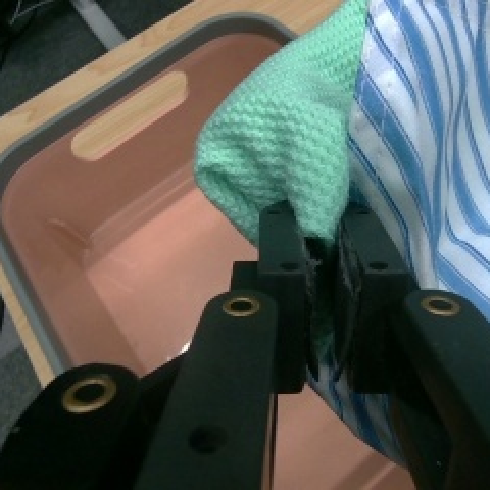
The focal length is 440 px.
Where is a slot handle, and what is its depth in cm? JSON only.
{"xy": [129, 115], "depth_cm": 27.4}
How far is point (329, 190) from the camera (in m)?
0.096
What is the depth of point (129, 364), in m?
0.253
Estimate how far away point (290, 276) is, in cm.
8.1
